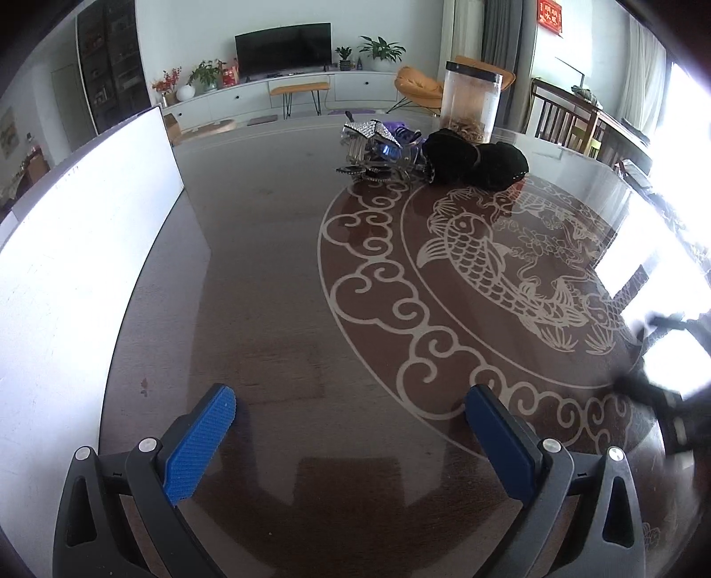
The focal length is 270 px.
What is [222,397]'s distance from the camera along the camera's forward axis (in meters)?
0.099

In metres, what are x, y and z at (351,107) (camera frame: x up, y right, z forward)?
(1.920, 0.037, 2.104)

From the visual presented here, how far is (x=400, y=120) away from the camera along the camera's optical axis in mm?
362

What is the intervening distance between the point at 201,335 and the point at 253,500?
0.090m

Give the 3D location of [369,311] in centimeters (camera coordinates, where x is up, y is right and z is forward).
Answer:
(-0.2, 1.2, 14.3)

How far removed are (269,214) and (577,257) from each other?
0.265 m

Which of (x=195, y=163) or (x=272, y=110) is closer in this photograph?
(x=195, y=163)

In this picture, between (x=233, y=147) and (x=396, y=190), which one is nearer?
(x=396, y=190)

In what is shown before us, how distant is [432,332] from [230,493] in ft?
0.403

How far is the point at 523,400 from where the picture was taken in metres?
0.111

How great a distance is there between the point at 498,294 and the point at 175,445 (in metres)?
0.176

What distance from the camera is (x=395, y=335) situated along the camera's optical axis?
135 mm

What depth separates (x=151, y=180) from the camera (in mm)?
171

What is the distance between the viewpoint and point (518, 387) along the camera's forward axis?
115 mm

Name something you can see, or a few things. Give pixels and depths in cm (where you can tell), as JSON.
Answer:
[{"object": "television", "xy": [284, 47]}, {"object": "white board", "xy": [81, 249]}, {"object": "pale carp medallion", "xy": [501, 267], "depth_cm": 16.3}, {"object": "tall clear canister", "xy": [472, 105]}, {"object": "orange chair", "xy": [417, 84], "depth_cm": 146.8}]

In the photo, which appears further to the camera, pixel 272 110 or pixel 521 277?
pixel 272 110

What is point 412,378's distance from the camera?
12.1 cm

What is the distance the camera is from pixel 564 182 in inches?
10.72
